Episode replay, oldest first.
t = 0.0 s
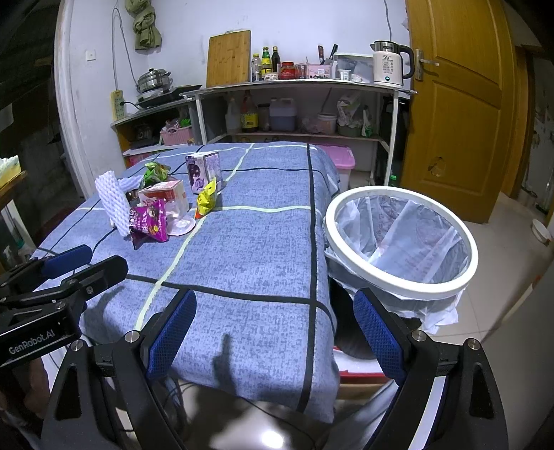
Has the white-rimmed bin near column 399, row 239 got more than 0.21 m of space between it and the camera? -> Yes
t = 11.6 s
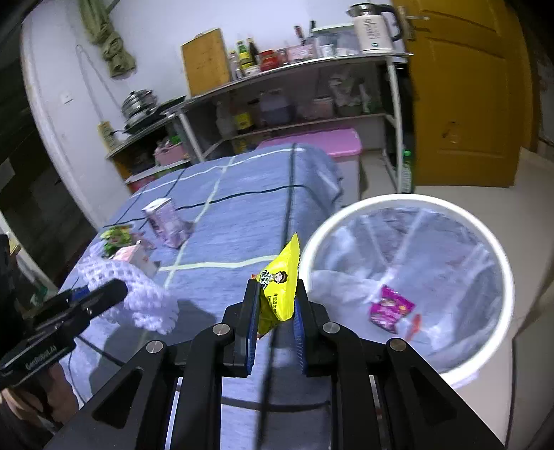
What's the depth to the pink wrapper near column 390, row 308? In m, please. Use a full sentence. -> Seen from the camera, the pink wrapper near column 390, row 308 lies at a depth of 0.278 m.
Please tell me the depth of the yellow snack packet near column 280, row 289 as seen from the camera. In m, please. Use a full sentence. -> The yellow snack packet near column 280, row 289 has a depth from the camera of 0.110 m.
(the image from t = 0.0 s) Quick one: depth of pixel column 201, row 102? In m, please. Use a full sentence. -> Relative to the camera, pixel column 201, row 102 sits at a depth of 1.007 m.
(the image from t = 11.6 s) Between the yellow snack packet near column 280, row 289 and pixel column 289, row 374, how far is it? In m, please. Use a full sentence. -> The 3D distance between pixel column 289, row 374 and the yellow snack packet near column 280, row 289 comes to 0.095 m.
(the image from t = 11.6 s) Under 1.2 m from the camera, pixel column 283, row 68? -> Yes
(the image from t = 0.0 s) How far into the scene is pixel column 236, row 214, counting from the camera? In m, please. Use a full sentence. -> Pixel column 236, row 214 has a depth from the camera of 0.312 m.
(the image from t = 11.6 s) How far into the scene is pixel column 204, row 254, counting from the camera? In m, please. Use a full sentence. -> Pixel column 204, row 254 appears at a camera distance of 0.281 m.
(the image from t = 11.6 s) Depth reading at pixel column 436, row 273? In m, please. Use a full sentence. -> Along the camera's viewing axis, pixel column 436, row 273 is 0.249 m out.
